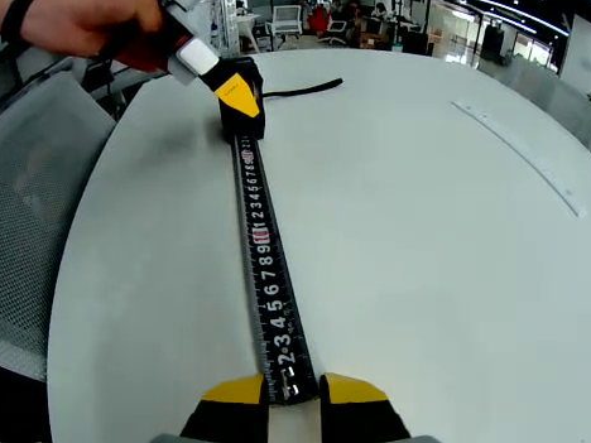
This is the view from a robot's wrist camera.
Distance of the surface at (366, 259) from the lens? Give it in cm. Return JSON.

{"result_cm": 17.1}

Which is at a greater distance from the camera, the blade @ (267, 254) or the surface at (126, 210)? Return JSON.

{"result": "surface at (126, 210)"}

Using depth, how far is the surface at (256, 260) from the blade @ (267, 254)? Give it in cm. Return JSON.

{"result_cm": 0.8}

